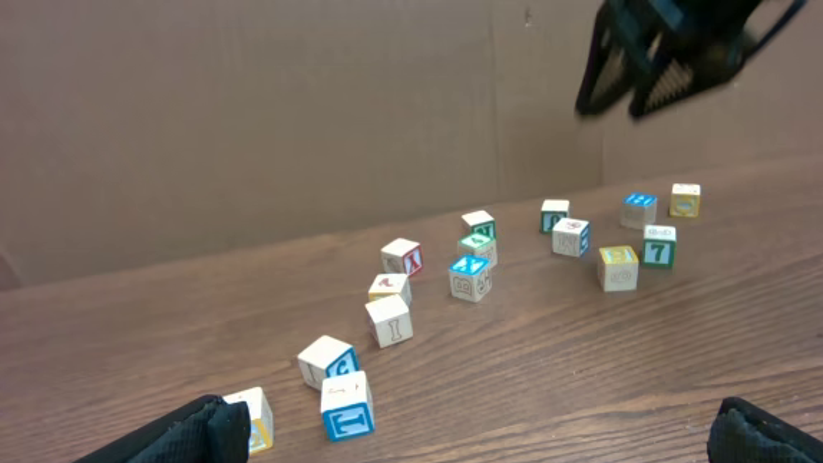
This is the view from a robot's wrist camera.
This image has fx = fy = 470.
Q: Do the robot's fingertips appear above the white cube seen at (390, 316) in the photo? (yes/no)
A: No.
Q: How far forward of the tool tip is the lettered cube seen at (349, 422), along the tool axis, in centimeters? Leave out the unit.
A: 15.6
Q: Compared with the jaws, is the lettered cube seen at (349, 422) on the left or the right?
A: left
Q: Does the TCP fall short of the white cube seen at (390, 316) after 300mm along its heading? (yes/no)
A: No.
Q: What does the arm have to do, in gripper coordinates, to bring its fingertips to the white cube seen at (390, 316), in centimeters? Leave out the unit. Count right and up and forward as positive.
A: (-5.7, -13.9, 25.3)
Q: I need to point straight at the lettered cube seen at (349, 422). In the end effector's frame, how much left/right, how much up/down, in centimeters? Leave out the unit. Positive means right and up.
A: (-7.3, -15.8)
